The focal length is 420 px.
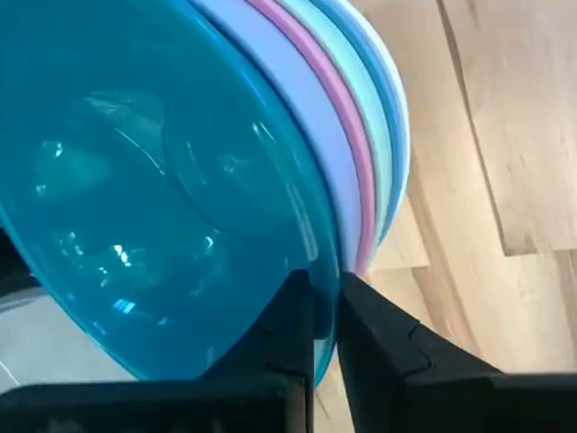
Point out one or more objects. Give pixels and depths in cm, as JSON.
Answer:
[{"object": "lavender bowl", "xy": [308, 105], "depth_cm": 9.6}, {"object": "teal bowl", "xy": [129, 182], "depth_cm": 17.8}]

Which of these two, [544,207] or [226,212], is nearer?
[226,212]

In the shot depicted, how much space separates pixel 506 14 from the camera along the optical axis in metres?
0.189

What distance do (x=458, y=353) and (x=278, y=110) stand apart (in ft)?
0.194

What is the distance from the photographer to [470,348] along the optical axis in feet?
0.931

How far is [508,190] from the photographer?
0.738 feet

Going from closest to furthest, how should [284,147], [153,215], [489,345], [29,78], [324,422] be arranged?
[284,147] < [29,78] < [153,215] < [489,345] < [324,422]

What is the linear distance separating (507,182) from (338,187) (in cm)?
16.3

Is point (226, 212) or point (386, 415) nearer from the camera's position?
point (386, 415)

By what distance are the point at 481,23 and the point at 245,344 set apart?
7.71 inches

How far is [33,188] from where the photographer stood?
17.2 cm

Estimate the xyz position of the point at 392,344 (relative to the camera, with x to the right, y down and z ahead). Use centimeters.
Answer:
(1.7, 2.1, 6.9)

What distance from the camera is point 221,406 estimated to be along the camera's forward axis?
0.115 feet

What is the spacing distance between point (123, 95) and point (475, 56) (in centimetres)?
16.3

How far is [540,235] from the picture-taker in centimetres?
22.9

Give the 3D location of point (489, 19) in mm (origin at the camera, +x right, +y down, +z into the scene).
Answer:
(94, -92, 193)

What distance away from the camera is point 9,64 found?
0.138m

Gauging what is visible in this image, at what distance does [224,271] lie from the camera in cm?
17.9
